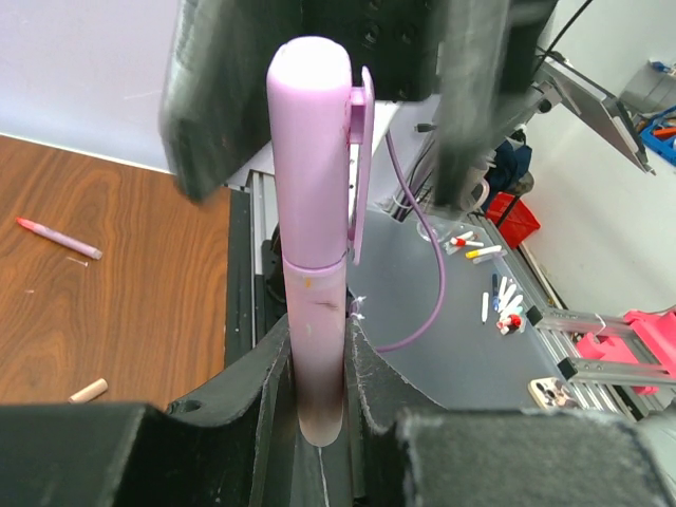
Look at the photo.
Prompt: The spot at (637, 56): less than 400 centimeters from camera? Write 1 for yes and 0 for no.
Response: 1

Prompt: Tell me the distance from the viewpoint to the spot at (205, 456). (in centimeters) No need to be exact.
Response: 5 centimeters

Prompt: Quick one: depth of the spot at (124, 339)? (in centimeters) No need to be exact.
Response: 44 centimeters

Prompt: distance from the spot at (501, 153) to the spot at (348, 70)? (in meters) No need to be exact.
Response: 1.36 meters

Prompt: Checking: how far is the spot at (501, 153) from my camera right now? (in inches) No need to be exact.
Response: 51 inches

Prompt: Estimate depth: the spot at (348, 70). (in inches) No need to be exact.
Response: 3 inches

